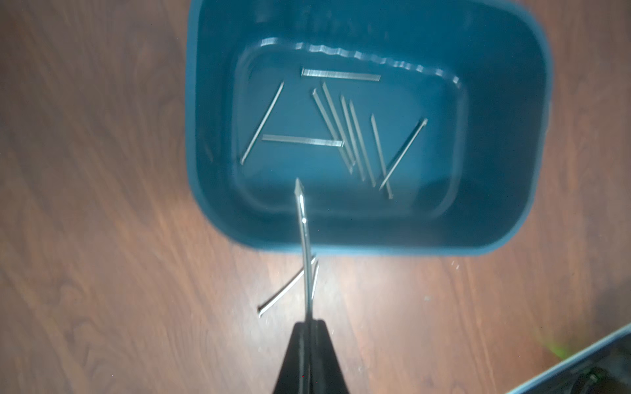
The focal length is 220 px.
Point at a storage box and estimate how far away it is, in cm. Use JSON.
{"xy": [533, 137], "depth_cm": 16.4}
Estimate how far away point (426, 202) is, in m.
0.22
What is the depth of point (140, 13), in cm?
16.7
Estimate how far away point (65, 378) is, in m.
0.19
